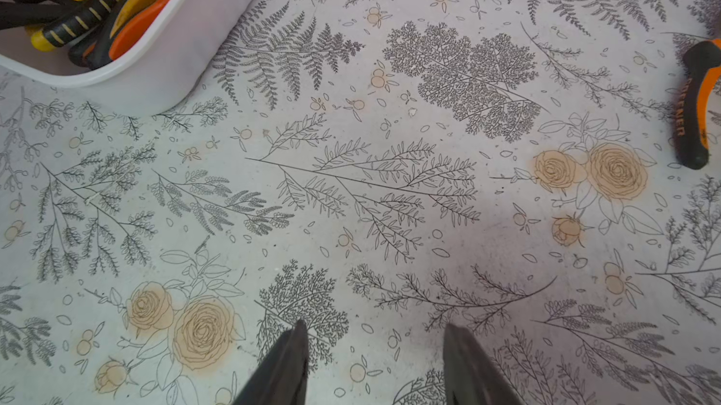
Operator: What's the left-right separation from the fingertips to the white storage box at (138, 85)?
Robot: left by 0.152 metres
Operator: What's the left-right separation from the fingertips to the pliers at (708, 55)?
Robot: right by 0.235 metres
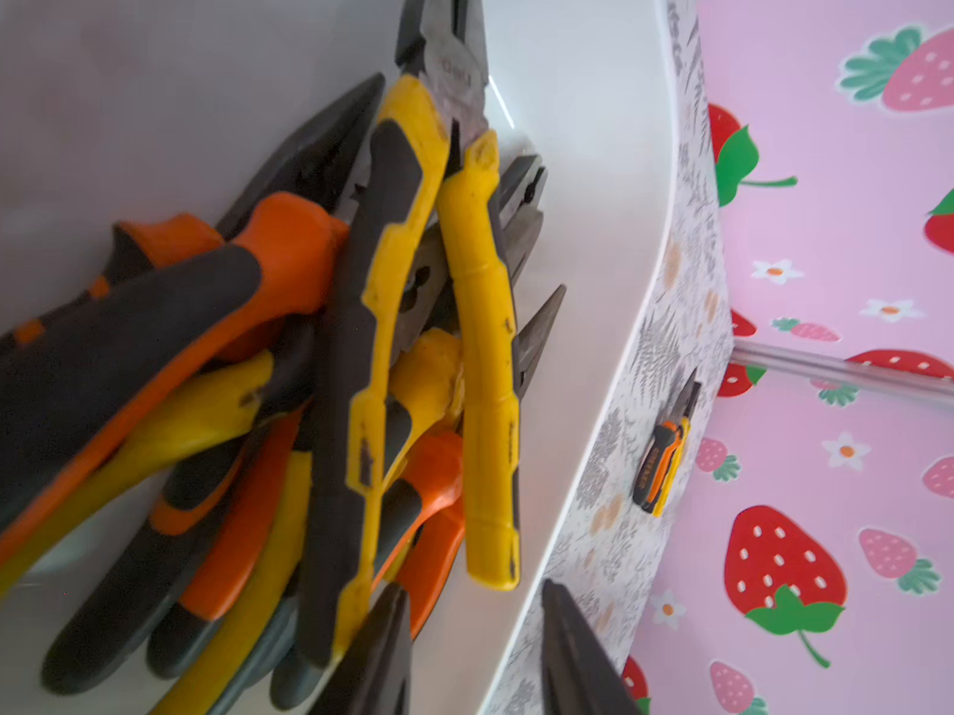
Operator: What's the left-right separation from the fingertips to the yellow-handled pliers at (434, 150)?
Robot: left by 0.011 metres
